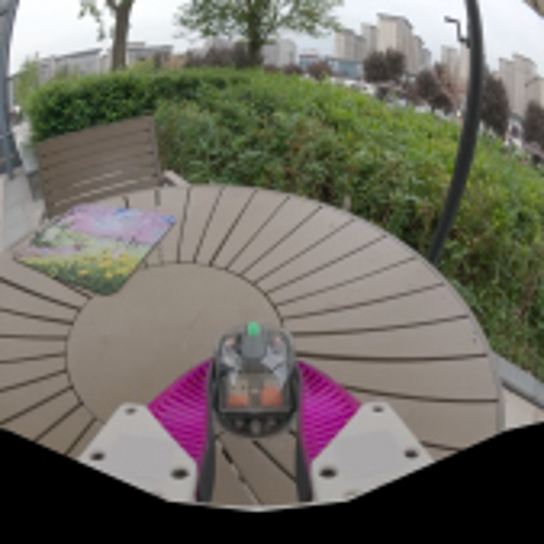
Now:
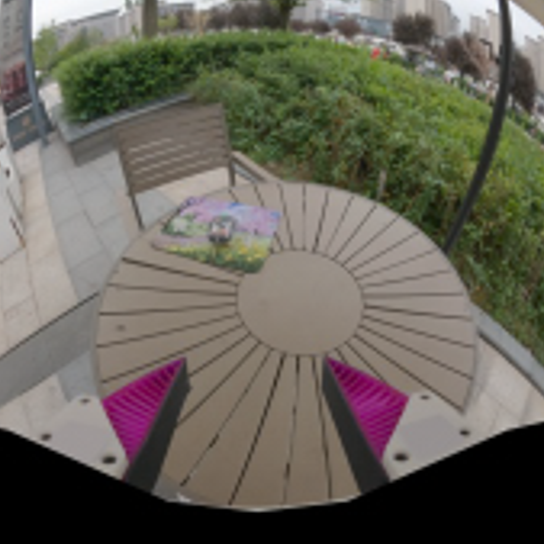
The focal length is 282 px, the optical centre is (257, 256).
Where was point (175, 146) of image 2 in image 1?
[98, 163]
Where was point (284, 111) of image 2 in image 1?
[242, 142]
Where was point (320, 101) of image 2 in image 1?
[278, 127]
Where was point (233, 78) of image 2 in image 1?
[189, 109]
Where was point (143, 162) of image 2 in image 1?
[61, 180]
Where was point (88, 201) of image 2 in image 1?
hidden
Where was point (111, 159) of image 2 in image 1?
hidden
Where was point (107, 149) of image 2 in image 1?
hidden
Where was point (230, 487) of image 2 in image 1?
out of view
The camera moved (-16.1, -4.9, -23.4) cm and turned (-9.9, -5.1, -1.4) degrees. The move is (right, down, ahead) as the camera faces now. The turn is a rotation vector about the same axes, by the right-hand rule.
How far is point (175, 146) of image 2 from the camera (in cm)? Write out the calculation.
Match in image 1: (98, 163)
Lens distortion: too large to triangulate
Depth by eye ≈ 111.1 cm
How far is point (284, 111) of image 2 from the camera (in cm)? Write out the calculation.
Match in image 1: (242, 142)
Lens distortion: too large to triangulate
Depth by eye ≈ 238.8 cm
